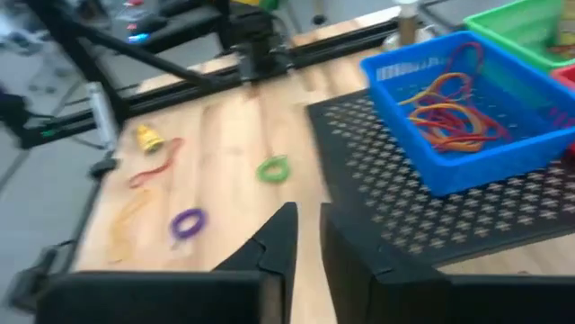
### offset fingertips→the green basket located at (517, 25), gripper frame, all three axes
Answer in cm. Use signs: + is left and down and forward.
[-23.8, -8.6, 24.5]

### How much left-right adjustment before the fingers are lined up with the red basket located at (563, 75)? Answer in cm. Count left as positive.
-19.9

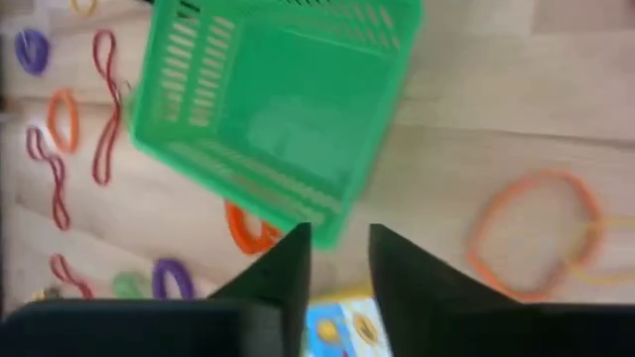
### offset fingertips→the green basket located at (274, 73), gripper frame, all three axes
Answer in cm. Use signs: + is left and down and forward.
[3.8, -4.7, 13.3]

